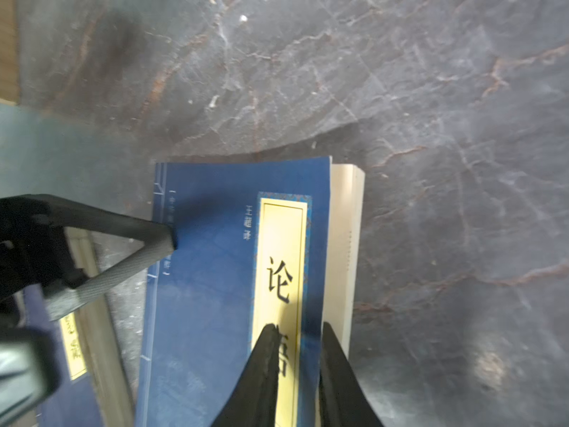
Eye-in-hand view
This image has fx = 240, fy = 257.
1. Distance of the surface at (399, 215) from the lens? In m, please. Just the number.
0.098
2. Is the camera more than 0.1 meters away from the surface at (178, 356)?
Yes.
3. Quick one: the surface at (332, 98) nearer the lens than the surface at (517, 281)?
No.
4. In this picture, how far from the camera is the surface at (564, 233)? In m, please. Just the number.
0.074
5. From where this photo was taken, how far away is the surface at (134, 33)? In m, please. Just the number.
0.183
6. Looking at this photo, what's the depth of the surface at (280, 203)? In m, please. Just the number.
0.101
